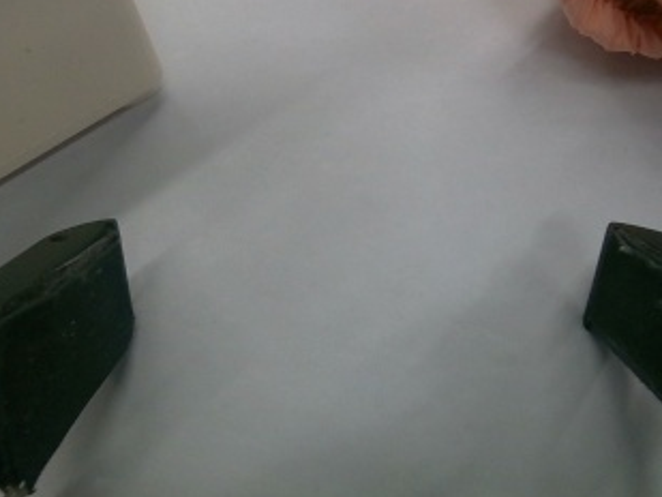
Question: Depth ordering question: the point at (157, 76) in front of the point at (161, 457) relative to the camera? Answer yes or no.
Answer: No.

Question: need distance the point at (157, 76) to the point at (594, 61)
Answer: Roughly 11.7 cm.

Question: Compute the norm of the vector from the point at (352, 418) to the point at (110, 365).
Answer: About 4.2 cm apart.

